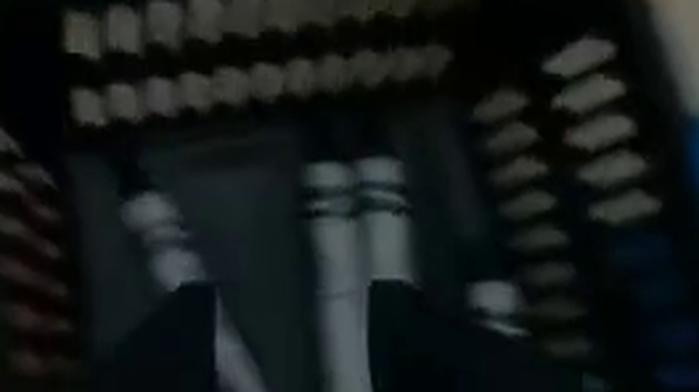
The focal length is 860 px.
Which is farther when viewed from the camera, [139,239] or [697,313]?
[139,239]

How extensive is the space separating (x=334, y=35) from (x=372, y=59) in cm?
1.2

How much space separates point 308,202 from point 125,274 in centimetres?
3.9

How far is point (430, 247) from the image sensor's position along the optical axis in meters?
0.180

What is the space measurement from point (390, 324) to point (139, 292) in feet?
0.261

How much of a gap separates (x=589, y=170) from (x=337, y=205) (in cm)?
4.7

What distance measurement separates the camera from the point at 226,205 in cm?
17.0

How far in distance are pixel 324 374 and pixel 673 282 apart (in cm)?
6.4

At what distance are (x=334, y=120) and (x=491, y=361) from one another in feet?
0.334

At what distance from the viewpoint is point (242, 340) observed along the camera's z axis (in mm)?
165

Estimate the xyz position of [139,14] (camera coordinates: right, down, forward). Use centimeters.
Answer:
(-3.4, -2.9, 13.4)

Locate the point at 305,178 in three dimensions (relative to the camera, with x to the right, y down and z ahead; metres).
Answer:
(-0.009, -0.004, 0.174)

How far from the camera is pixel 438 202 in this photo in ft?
0.600

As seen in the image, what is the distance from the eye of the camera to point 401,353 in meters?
0.092

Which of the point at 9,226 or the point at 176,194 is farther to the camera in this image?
the point at 176,194

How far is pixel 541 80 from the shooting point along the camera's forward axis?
6.55 inches

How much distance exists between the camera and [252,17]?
14.4 centimetres

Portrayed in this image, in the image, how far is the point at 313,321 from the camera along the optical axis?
0.170m

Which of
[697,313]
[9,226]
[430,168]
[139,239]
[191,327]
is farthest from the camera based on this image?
[430,168]

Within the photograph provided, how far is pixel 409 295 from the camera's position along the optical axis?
10.3cm

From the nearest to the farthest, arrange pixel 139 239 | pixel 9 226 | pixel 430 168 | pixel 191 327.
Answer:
pixel 191 327
pixel 9 226
pixel 139 239
pixel 430 168

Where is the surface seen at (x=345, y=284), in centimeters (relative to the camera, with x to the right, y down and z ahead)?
(-0.1, 1.7, 16.9)

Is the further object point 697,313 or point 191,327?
point 697,313
